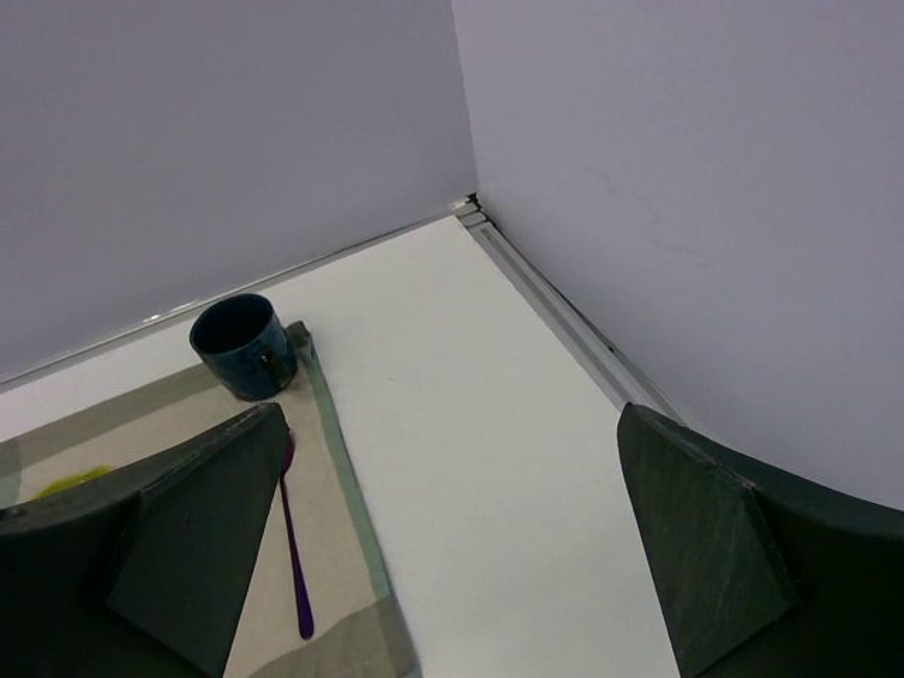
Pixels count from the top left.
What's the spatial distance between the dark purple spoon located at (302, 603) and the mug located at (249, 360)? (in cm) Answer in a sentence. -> In the real scene, the dark purple spoon located at (302, 603) and the mug located at (249, 360) are separated by 23.6 centimetres, point to point.
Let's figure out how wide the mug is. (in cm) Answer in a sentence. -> A gripper closing on the mug needs an opening of about 8.3 centimetres.
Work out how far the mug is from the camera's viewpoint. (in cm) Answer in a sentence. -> In this image, the depth of the mug is roughly 55.6 centimetres.
